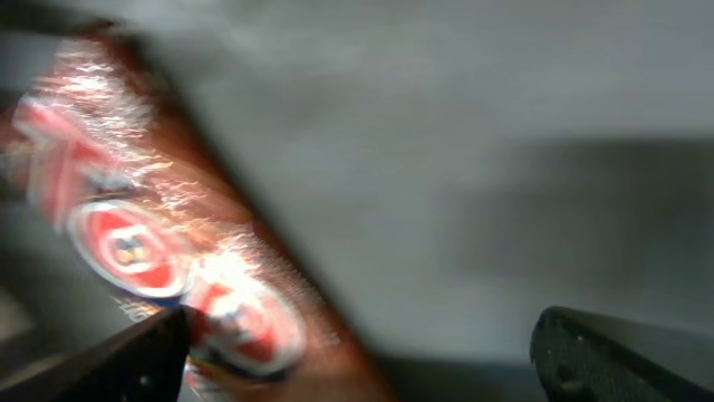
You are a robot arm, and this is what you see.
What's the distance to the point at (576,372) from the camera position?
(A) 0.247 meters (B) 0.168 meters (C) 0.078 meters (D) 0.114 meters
(C)
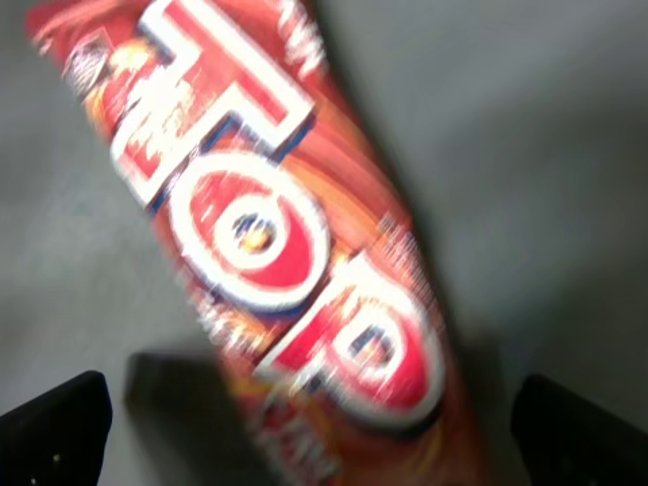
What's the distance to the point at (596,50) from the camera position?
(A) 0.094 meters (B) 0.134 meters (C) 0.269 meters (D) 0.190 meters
(A)
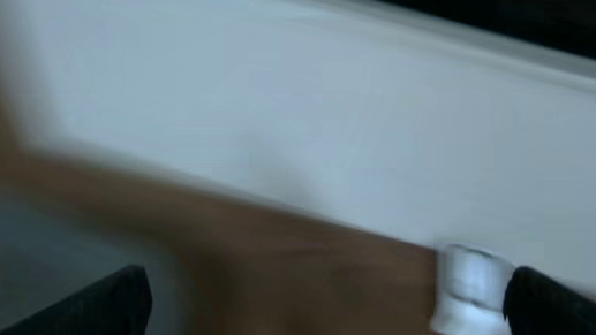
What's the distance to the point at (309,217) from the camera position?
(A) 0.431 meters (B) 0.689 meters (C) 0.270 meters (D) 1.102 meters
(B)
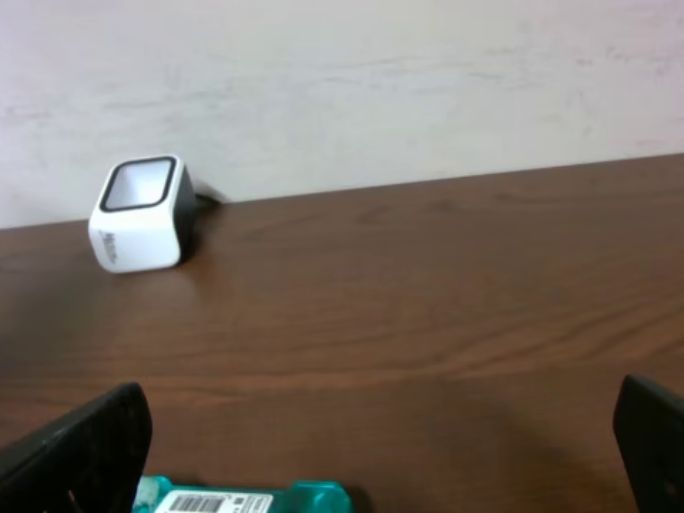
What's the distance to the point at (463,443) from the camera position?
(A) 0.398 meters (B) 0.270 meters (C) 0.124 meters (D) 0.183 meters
(B)
